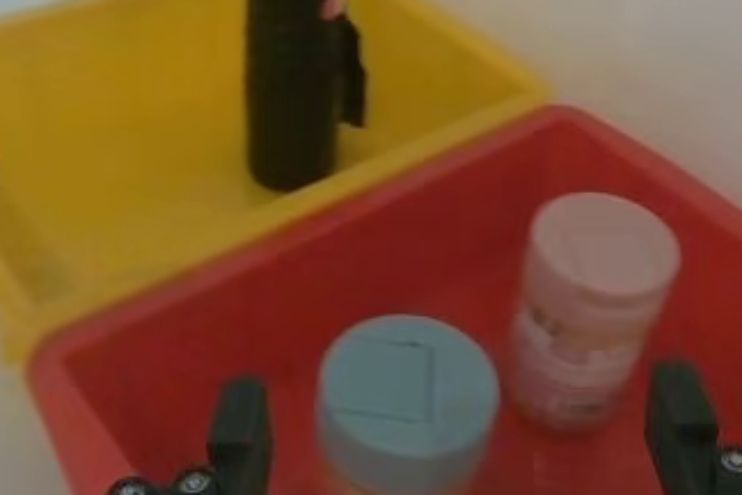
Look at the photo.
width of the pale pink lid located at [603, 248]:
1.9 inches.
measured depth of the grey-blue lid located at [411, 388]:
9.6 inches.
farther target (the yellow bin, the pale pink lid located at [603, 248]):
The yellow bin.
